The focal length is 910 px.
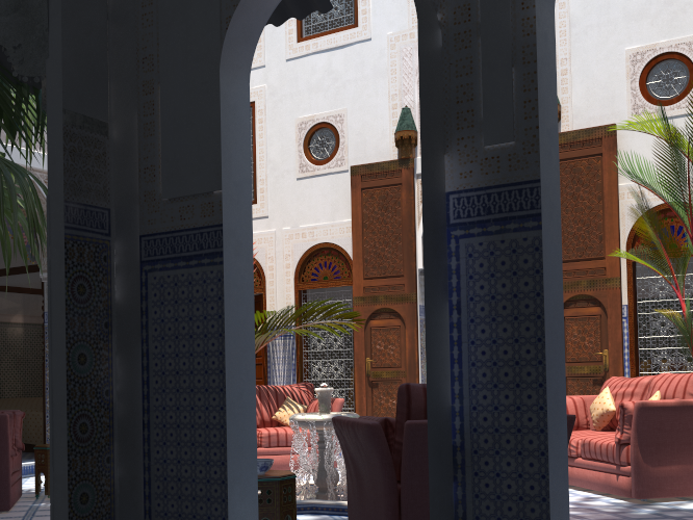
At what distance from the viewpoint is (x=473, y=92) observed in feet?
8.19

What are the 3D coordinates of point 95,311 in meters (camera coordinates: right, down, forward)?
(-0.85, 0.17, 3.04)

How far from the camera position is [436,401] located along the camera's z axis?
7.73 ft

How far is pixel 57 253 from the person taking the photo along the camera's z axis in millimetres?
2854

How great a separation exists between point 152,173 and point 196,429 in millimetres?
868

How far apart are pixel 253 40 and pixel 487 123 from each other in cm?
83

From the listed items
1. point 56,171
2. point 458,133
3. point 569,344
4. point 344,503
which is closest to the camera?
point 458,133

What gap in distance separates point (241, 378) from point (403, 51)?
18.8 feet

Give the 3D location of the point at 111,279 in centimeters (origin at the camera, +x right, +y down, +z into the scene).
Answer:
(-81, 7, 312)

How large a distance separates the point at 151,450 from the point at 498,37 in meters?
1.67

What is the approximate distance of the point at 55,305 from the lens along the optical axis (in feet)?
9.32

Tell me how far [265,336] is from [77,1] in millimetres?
4307

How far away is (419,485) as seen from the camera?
312cm

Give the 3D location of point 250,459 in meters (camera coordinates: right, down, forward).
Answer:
(-0.29, 0.60, 2.70)

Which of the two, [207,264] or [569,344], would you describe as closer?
[207,264]

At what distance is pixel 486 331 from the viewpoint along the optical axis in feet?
7.89

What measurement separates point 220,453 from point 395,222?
16.7 ft

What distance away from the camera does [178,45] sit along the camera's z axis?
9.99 ft

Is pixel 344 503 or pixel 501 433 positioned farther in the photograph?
pixel 344 503

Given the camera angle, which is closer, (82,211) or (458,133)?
(458,133)

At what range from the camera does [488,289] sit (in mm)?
2413

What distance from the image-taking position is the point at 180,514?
9.41 ft

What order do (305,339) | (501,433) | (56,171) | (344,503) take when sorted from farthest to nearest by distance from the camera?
(305,339), (344,503), (56,171), (501,433)
